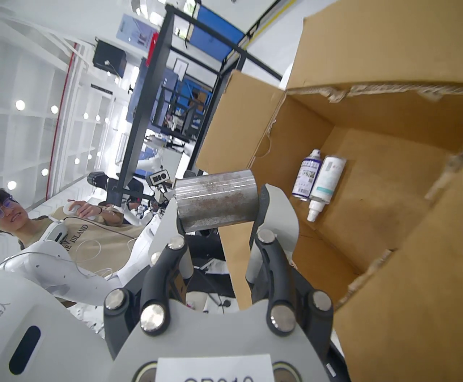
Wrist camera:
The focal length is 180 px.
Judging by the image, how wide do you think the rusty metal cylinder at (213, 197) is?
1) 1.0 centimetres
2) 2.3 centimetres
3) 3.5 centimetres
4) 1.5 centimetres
3
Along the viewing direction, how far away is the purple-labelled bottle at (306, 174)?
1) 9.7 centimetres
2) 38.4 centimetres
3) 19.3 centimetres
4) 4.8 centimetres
2
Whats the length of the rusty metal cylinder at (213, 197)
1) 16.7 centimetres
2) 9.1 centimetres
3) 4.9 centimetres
3
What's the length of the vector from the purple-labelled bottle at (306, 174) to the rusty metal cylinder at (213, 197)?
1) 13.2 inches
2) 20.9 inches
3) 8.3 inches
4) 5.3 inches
1
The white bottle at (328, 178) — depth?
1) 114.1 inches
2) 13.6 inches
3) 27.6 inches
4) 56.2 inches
2
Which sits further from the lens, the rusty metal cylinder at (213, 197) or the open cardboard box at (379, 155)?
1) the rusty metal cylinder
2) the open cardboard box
2
